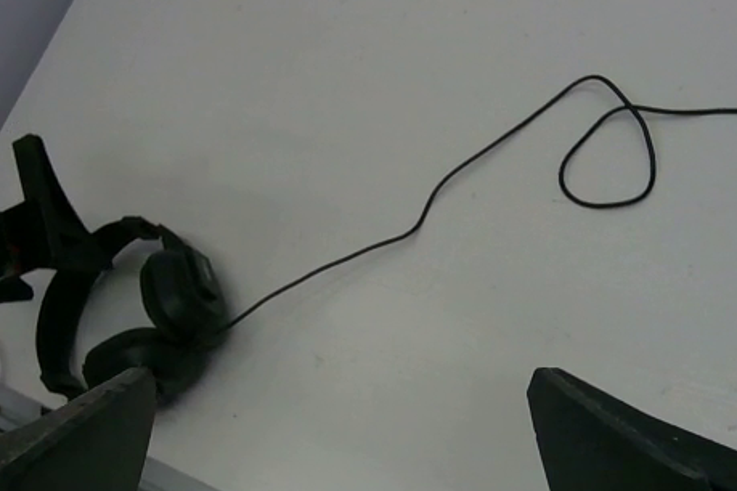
Is there more horizontal room between the ear cup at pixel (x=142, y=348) and the right edge of the photo than between it and the left edge?
Answer: Yes.
To bring the ear cup to the middle of the view, should the image content be dragged left or right?
Answer: Right.
Is the horizontal gap from the headphones to the left edge bigger than half the image width?
Answer: No.
Would an arrow drawn from the gripper pointing away from the headphones aim to the left or right?
Answer: Right.
